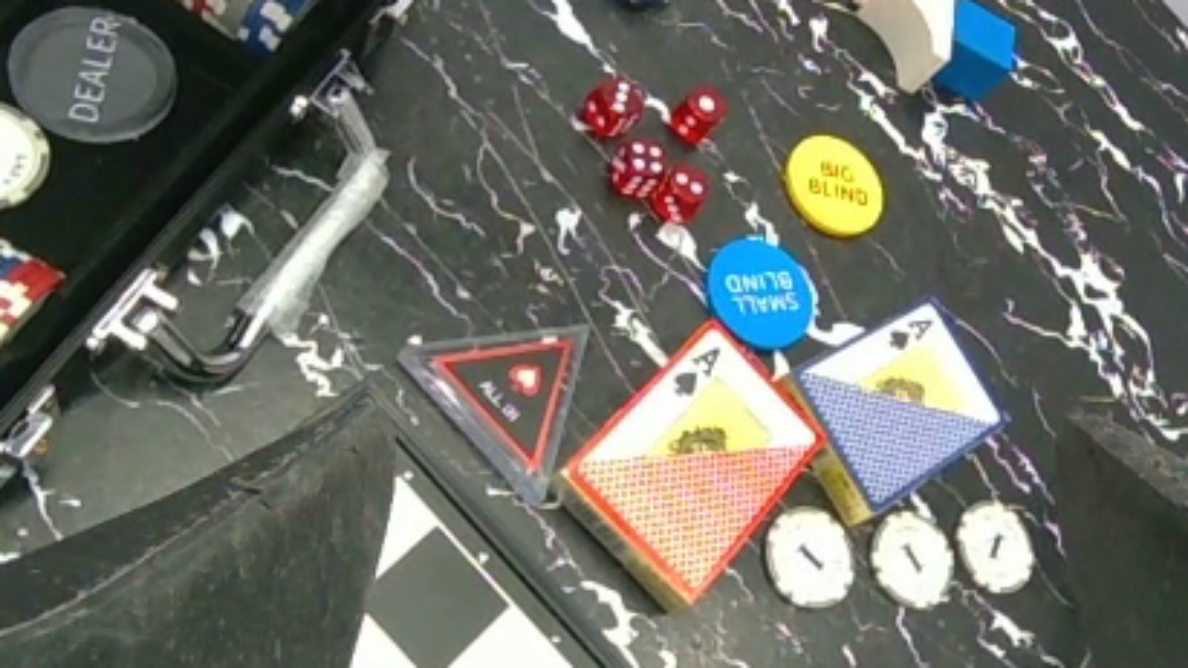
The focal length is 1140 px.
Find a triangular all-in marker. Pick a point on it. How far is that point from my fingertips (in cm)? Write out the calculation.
Where the fingertips would meet: pixel (722, 440), depth ~ 14.9 cm
Triangular all-in marker: pixel (498, 386), depth ~ 40.3 cm
Ahead = object depth - fingertip depth = 40.3 - 14.9 = 25.4 cm
Right of the fingertips ~ -8.3 cm
Down from the fingertips ~ 1.2 cm
Total distance = sqrt(ahead**2 + right**2 + down**2) = sqrt(25.4**2 + (-8.3)**2 + 1.2**2) = 26.7 cm
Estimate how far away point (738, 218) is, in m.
0.50
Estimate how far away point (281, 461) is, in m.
0.12
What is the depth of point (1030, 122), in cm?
62.2
